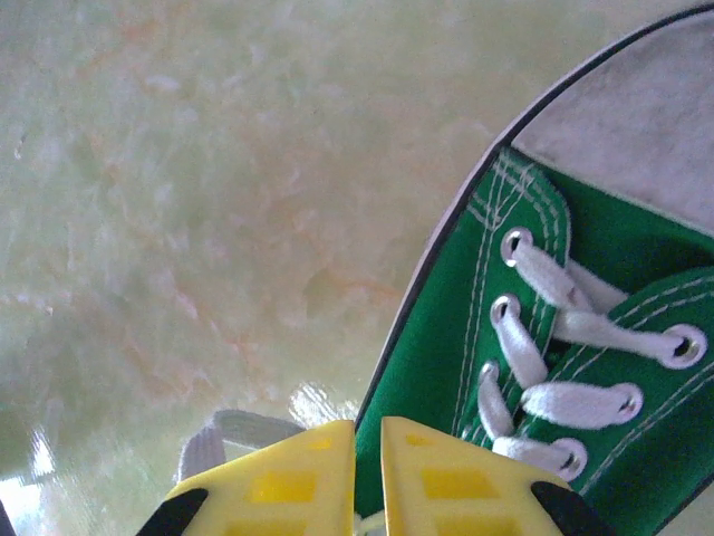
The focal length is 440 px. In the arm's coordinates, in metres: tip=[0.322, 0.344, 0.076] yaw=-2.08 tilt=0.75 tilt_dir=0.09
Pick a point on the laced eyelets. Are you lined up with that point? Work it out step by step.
Laced eyelets: at (683, 346)
Going straight down, the gripper lands at: (423, 415)
Gap right in the picture ≈ 0.061 m
Gap up in the picture ≈ 0.018 m
Picture right, in the arm's axes = (cos(yaw), sin(yaw)) = (cos(-2.08), sin(-2.08)) = (-0.487, -0.873)
Picture up, in the arm's axes = (-sin(yaw), cos(yaw)) = (0.873, -0.487)
Move = gap right × picture right + gap up × picture up = 0.061 × (-0.487, -0.873) + 0.018 × (0.873, -0.487) = (-0.014, -0.062) m
New position = tip + move = (0.322, 0.344) + (-0.014, -0.062) = (0.308, 0.282) m
Length of the move = √((-0.014)² + (-0.062)²) = 0.064 m
Lined up (within 0.02 m)? 0.064 ≥ 0.02, so no
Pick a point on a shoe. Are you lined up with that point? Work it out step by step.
Shoe: at (446, 367)
Going straight down, the gripper lands at: (423, 415)
Gap right in the picture ≈ 0.008 m
Gap up in the picture ≈ 0.012 m
Picture right, in the arm's axes = (cos(yaw), sin(yaw)) = (cos(-2.08), sin(-2.08)) = (-0.487, -0.873)
Picture up, in the arm's axes = (-sin(yaw), cos(yaw)) = (0.873, -0.487)
Move = gap right × picture right + gap up × picture up = 0.008 × (-0.487, -0.873) + 0.012 × (0.873, -0.487) = (0.007, -0.013) m
New position = tip + move = (0.322, 0.344) + (0.007, -0.013) = (0.329, 0.331) m
Length of the move = √(0.007² + (-0.013)²) = 0.015 m
Lined up (within 0.02 m)? 0.015 < 0.02, so yes
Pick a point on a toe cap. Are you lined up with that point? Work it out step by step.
Toe cap: at (636, 122)
Going straight down, the gripper lands at: (423, 415)
Gap right in the picture ≈ 0.058 m
Gap up in the picture ≈ 0.066 m
Picture right, in the arm's axes = (cos(yaw), sin(yaw)) = (cos(-2.08), sin(-2.08)) = (-0.487, -0.873)
Picture up, in the arm's axes = (-sin(yaw), cos(yaw)) = (0.873, -0.487)
Move = gap right × picture right + gap up × picture up = 0.058 × (-0.487, -0.873) + 0.066 × (0.873, -0.487) = (0.029, -0.083) m
New position = tip + move = (0.322, 0.344) + (0.029, -0.083) = (0.351, 0.261) m
Length of the move = √(0.029² + (-0.083)²) = 0.088 m
Lined up (within 0.02 m)? 0.088 ≥ 0.02, so no
